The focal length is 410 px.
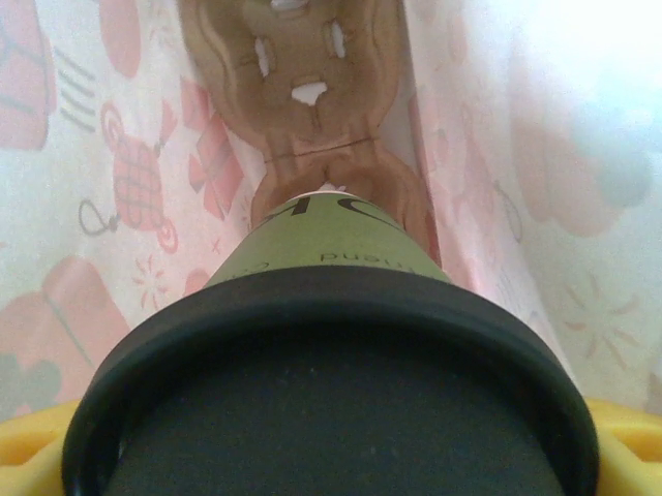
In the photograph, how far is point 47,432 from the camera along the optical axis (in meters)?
0.070

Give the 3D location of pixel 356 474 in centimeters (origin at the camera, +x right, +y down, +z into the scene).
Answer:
(0.3, 2.6, 4.8)

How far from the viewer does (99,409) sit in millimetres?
61

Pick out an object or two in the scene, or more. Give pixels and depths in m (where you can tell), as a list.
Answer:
- brown cardboard carrier (300, 62)
- dark green paper cup (327, 248): 0.079 m

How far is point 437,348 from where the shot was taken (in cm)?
6.1

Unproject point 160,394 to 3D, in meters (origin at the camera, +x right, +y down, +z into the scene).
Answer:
(-0.027, 0.022, 0.063)

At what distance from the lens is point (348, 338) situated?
0.193ft

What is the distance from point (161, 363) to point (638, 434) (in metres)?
0.077

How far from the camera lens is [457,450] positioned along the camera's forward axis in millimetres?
52

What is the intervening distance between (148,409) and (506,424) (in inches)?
2.16

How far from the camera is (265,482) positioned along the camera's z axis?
47 mm

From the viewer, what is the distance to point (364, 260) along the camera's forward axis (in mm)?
74

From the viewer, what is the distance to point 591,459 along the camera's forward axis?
64 mm

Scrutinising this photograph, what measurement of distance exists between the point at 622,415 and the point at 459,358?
0.037 meters

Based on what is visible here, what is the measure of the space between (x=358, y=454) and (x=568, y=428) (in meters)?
0.042
